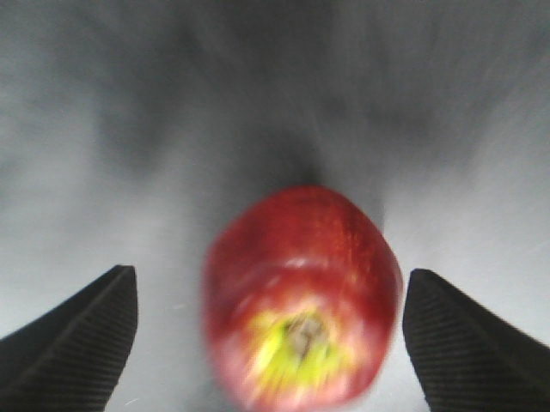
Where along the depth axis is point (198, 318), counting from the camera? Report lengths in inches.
Around 8.0in

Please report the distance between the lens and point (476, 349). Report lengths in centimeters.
Around 8.5cm

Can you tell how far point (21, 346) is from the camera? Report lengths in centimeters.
Around 7.5cm

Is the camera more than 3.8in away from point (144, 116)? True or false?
True

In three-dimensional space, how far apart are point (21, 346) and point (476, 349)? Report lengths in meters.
Around 0.085m

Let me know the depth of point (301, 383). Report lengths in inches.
Around 5.0in

